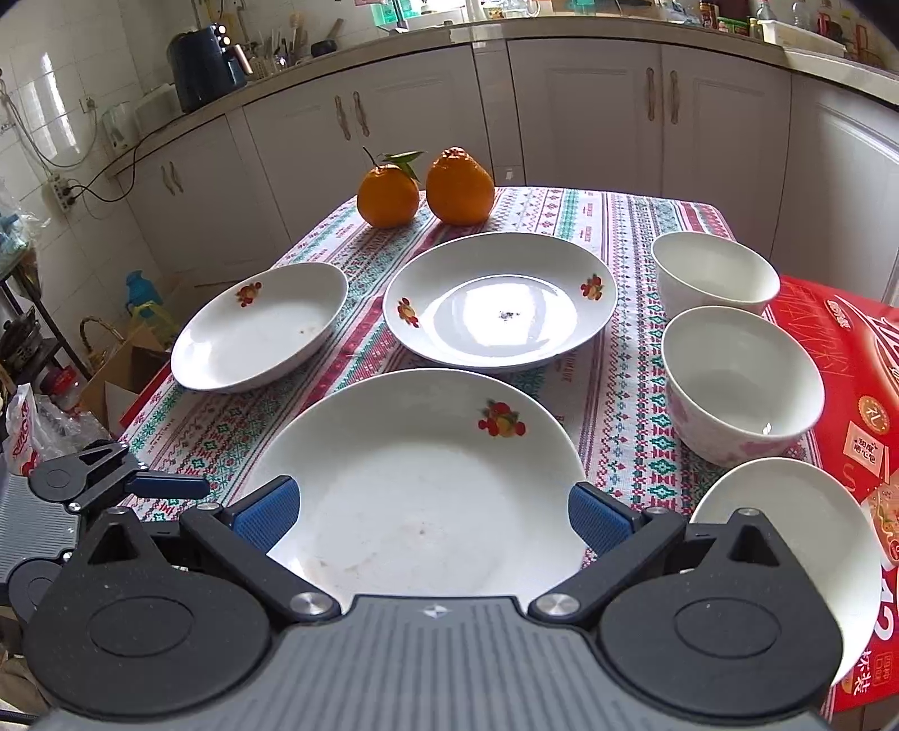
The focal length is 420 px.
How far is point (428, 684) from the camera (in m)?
0.041
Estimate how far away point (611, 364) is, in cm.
28.4
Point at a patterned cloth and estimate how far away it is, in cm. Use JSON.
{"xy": [604, 389], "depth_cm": 26.9}
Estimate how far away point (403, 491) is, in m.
0.236
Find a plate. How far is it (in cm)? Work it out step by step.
Position in the image: (482, 300)
Opposite edges: (383, 306), (616, 296)
Apparent size = sqrt((616 - 383)^2 + (306 - 296)^2) = 233 px
Actual size: about 18.1 cm
Depth = focal length * actual size / apparent size = 420 * 18.1 / 233 = 32.6 cm
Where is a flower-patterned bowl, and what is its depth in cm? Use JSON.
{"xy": [263, 326], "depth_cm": 39.8}
